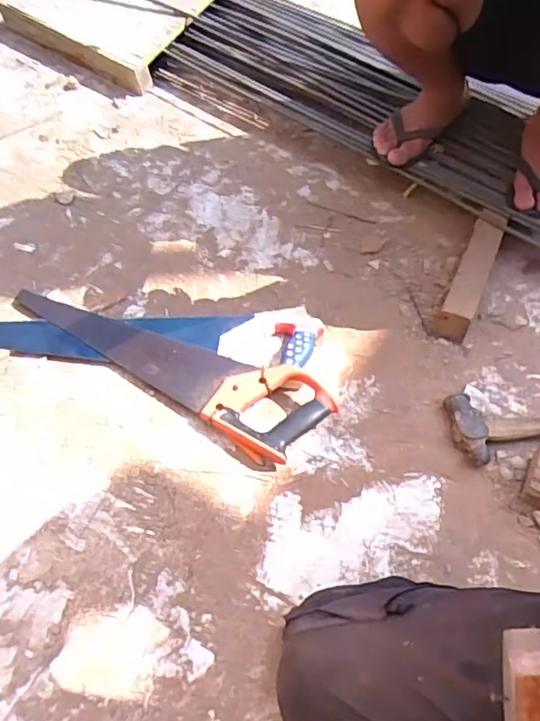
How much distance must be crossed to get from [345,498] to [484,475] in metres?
0.190

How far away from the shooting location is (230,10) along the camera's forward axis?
1.311 m

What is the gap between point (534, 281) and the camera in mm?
997

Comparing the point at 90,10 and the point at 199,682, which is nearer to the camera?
the point at 199,682

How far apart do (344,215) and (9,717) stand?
35.20 inches

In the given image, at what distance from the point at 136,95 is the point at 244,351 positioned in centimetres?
77.5

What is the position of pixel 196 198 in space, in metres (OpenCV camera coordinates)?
(-0.138, -0.304, 1.068)

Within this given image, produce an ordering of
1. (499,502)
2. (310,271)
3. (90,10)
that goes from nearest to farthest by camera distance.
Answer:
(499,502) < (310,271) < (90,10)

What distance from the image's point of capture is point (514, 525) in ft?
2.353

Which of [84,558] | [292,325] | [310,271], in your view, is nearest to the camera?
[84,558]

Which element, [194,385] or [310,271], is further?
[310,271]

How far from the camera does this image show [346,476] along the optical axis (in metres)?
0.739

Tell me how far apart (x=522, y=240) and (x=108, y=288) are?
2.328ft

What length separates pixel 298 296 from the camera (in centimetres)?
93.2

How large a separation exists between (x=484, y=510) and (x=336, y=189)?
68.3cm

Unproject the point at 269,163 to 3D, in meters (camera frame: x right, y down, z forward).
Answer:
(-0.001, -0.404, 1.171)

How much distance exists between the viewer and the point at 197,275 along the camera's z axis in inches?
37.18

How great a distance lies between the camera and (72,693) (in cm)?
56.1

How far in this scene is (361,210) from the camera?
1088 millimetres

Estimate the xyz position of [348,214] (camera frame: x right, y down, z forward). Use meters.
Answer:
(0.146, -0.273, 1.069)

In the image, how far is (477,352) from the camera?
0.888 m

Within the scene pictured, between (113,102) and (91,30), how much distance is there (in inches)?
9.58

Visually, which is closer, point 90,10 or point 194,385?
point 194,385
